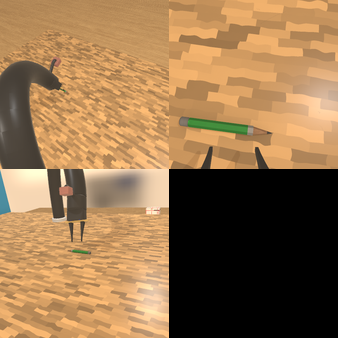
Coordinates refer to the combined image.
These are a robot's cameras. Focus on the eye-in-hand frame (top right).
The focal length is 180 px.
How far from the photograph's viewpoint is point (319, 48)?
217 mm

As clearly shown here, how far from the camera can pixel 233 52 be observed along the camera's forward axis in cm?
21.1

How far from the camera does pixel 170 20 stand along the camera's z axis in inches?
8.62

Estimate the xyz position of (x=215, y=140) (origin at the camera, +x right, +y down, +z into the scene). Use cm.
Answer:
(-4.0, 5.8, 18.5)

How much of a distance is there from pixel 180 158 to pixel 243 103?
86 millimetres

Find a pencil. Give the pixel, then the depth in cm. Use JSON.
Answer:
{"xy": [221, 126], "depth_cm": 18.0}

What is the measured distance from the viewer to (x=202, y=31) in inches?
8.53

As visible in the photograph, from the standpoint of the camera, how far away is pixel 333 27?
224mm

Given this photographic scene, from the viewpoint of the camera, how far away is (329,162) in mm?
185

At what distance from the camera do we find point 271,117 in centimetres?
19.4

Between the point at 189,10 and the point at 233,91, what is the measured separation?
0.121m

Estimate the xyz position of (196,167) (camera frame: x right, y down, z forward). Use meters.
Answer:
(-0.058, 0.084, 0.177)

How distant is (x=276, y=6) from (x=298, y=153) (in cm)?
17.2

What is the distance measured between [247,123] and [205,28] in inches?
4.93

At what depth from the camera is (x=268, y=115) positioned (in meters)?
0.194
